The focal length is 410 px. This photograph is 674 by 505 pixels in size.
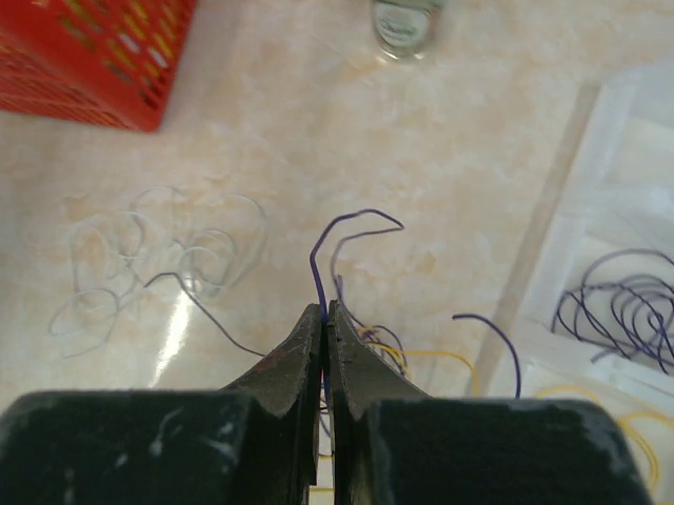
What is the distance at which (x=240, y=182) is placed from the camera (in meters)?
0.401

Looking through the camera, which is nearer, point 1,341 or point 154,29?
point 154,29

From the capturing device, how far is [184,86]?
427 millimetres

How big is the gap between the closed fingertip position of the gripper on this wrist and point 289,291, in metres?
0.232

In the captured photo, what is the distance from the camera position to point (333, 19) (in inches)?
16.60

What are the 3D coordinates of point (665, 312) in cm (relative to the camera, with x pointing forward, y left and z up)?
(32.9, -26.5, -4.6)

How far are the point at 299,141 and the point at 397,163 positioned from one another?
0.098 meters

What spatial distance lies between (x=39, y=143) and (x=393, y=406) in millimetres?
530

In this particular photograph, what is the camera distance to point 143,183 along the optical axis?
16.23 inches

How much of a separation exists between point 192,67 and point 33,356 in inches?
12.93

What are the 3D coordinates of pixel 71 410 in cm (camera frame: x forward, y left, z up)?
(3.3, 2.1, -1.2)

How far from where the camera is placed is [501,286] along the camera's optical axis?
14.06 inches

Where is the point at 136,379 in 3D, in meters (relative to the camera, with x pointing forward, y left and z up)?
(0.378, 0.185, -0.114)

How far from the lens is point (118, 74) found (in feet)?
1.096

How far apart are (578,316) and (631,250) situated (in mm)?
69

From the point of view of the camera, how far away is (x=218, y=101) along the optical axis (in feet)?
1.376

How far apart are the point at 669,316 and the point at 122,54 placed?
1.614 ft

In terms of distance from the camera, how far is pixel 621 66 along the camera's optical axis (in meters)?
0.379

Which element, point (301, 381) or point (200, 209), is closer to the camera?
point (301, 381)

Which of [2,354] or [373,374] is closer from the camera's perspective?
[373,374]

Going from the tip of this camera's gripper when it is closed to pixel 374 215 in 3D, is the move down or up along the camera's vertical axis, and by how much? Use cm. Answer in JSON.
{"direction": "up", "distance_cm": 5.8}

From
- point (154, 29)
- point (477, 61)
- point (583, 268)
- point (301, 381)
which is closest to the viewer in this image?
point (301, 381)

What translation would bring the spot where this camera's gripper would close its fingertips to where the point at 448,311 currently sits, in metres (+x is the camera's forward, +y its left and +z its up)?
(0.209, -0.100, -0.029)

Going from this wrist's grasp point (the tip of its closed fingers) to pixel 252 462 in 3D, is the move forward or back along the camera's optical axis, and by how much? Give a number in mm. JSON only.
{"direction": "back", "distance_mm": 117}

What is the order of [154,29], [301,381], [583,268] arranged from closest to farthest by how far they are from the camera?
[301,381] → [583,268] → [154,29]

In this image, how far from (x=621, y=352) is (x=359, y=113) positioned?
30.8cm

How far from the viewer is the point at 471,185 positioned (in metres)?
0.376
